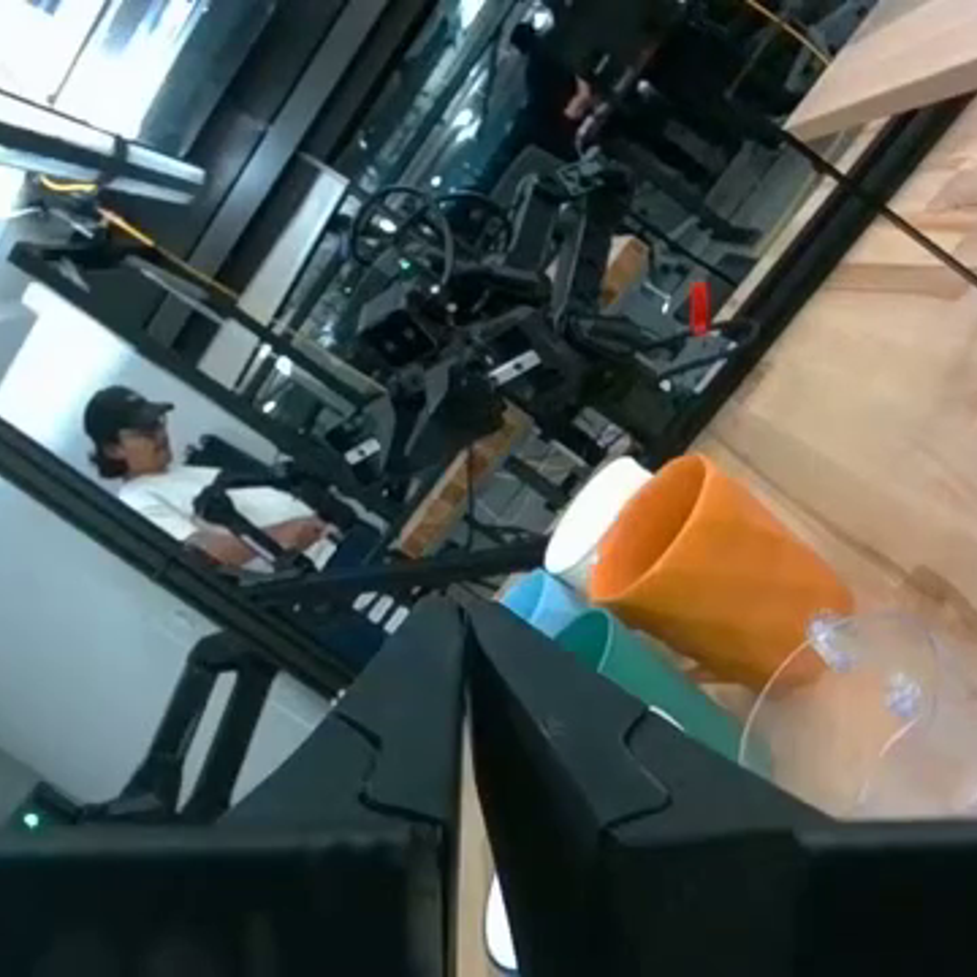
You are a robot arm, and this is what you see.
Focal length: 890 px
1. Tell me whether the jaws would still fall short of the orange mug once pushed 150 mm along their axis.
yes
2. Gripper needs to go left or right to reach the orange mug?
right
